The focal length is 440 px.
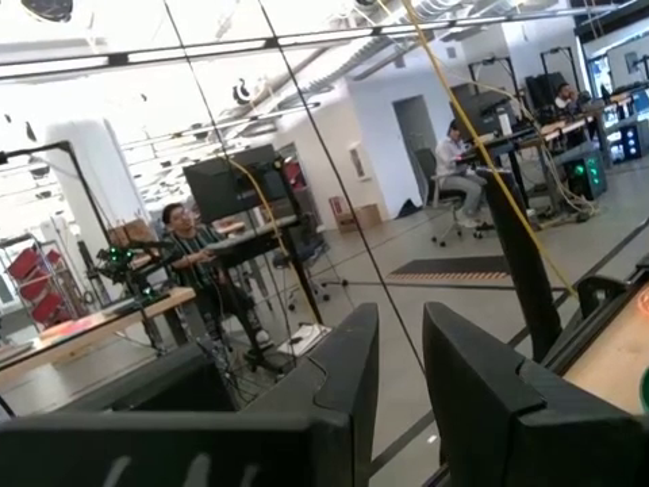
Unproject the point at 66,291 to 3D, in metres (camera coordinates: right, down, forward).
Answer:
(-1.741, 0.328, 3.136)

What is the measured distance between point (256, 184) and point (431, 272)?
2.076 metres

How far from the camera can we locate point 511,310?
2768 millimetres

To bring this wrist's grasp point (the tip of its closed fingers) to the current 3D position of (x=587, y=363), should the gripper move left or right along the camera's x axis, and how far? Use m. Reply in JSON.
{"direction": "right", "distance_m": 0.312}

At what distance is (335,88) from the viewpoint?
5909 millimetres

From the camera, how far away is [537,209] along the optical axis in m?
4.525

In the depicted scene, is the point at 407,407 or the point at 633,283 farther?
the point at 407,407

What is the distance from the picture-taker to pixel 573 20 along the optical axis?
15.159 ft

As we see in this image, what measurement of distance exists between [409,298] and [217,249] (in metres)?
1.643

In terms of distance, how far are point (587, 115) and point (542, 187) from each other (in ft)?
2.906

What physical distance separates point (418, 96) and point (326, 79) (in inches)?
49.79

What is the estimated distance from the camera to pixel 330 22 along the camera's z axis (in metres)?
4.481

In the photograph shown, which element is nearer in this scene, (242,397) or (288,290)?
(242,397)

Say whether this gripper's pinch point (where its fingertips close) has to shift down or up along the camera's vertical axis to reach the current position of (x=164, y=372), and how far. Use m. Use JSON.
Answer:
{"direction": "down", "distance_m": 0.634}

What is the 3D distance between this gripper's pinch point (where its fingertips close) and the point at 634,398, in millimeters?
471

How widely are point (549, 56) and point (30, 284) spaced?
17.696ft

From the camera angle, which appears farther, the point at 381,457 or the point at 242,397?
the point at 242,397

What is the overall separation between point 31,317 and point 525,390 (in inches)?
143.22

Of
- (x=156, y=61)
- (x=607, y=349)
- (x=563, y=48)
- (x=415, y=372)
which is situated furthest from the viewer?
(x=563, y=48)

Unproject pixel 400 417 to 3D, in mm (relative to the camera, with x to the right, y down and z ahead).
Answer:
(382, 866, 2144)

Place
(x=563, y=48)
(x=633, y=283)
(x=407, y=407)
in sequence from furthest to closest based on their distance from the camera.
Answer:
1. (x=563, y=48)
2. (x=407, y=407)
3. (x=633, y=283)

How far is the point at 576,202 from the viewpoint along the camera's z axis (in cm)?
424.0

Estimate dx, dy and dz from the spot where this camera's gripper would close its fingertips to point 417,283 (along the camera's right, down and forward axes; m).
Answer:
(0.837, 0.348, 3.878)

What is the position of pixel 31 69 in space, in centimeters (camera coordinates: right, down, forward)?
(-223.1, -133.1, 357.4)

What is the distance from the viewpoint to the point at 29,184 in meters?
3.457

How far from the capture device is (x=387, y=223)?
6204 mm

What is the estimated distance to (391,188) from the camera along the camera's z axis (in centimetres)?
609.4
